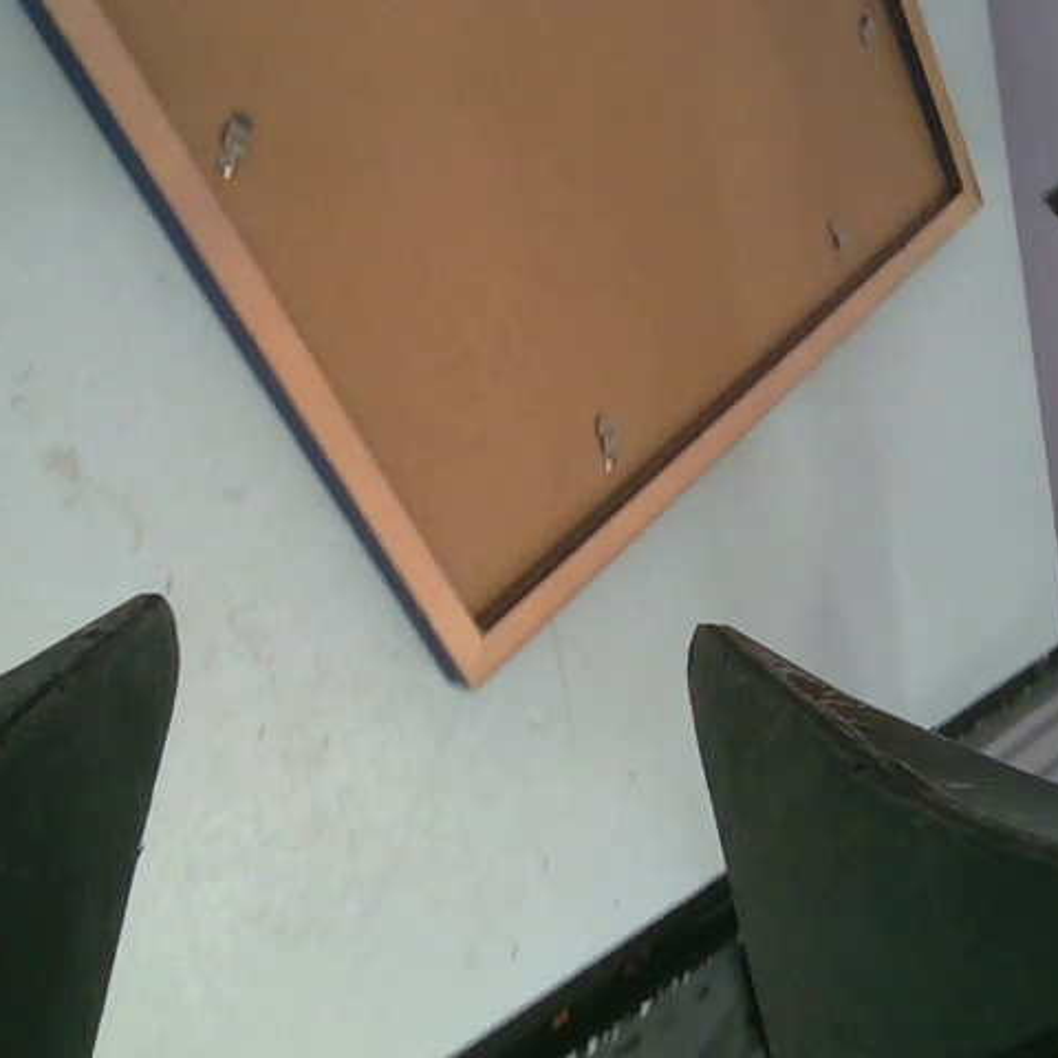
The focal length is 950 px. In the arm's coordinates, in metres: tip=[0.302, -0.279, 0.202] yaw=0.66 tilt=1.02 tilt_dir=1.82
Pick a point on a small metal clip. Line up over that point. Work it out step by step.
Small metal clip: pixel (236, 142)
Going straight down, the gripper lands at: (123, 597)
Gap right in the image ≈ 0.036 m
Gap up in the image ≈ 0.158 m
Image right, in the arm's axes = (cos(yaw), sin(yaw)) = (cos(0.66), sin(0.66)) = (0.790, 0.613)
Image up, in the arm's axes = (-sin(yaw), cos(yaw)) = (-0.613, 0.790)
Move = gap right × image right + gap up × image up = 0.036 × (0.790, 0.613) + 0.158 × (-0.613, 0.790) = (-0.068, 0.147) m
New position = tip + move = (0.302, -0.279) + (-0.068, 0.147) = (0.234, -0.132) m
Distance to move = √((-0.068)² + 0.147²) = 0.162 m
Already lined up (within 0.02 m)? 0.162 ≥ 0.02, so no
